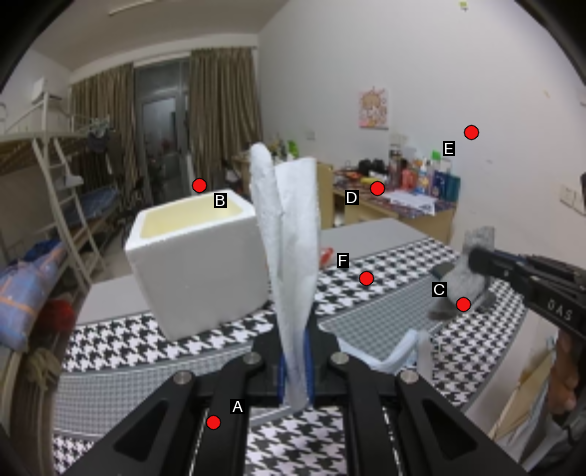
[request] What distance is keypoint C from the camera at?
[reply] 13.4 centimetres.
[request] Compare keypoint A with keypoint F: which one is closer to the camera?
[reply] Keypoint A.
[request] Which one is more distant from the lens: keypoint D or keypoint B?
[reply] Keypoint B.
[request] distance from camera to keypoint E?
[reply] 77.2 centimetres.
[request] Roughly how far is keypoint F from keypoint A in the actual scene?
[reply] 40.6 centimetres.
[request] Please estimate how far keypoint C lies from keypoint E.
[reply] 121.9 centimetres.
